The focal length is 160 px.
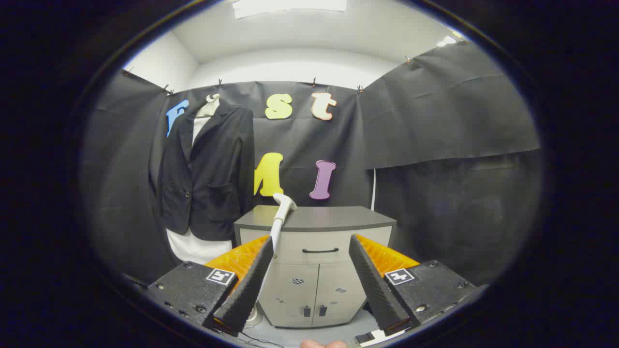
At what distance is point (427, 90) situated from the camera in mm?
511

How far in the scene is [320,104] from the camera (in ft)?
3.500

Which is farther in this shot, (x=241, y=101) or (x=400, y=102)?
(x=241, y=101)

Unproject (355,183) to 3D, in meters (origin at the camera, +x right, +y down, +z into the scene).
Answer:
(0.305, 0.030, 1.124)

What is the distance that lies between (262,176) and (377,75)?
1.524 meters

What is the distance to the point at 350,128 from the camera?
44.59 inches

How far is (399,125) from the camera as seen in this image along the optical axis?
2.506 ft

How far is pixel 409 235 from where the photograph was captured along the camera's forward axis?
2.421 ft

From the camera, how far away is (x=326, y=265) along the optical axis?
46.8 cm

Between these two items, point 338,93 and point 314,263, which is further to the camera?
point 338,93

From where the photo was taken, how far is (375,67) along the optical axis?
1.122m

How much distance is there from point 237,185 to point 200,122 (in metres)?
0.362

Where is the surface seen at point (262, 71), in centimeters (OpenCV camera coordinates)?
(-46.0, -112.9, 105.2)

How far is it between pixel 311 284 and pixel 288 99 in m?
1.284

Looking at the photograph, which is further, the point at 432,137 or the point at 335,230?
the point at 432,137

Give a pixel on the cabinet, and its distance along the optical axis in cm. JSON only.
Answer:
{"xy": [314, 263], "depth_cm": 46.2}

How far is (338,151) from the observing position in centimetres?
111.7

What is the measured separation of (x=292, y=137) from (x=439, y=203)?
0.990 metres
